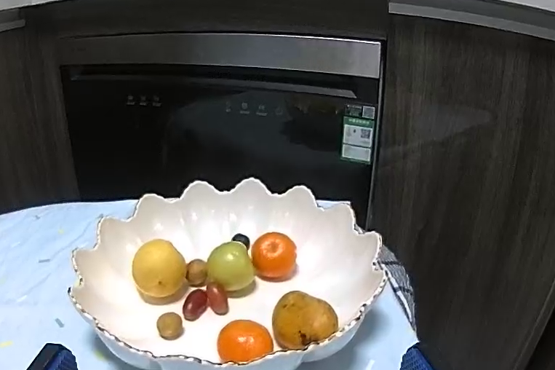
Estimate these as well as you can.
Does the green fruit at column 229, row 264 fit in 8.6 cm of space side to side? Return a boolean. True
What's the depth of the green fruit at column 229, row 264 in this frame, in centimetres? 42.5 cm
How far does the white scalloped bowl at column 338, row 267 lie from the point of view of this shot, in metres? 0.440 m
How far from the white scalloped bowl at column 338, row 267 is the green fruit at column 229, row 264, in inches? 4.3 in
